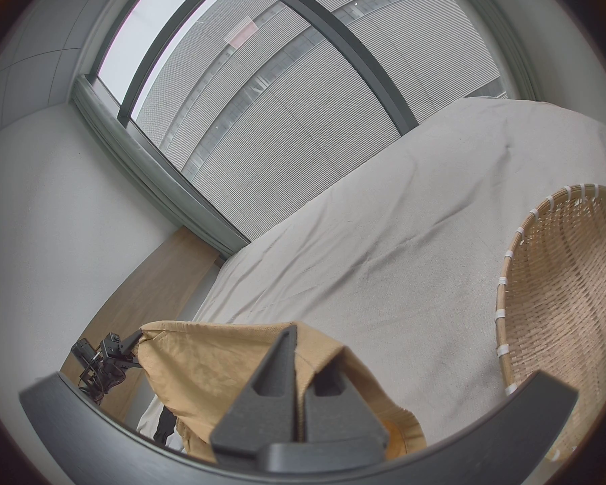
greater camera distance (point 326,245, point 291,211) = point 291,211
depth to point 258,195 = 47.5 in
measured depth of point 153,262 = 36.4 in
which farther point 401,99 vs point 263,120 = point 263,120
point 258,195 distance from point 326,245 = 33.6 in
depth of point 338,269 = 16.3 in
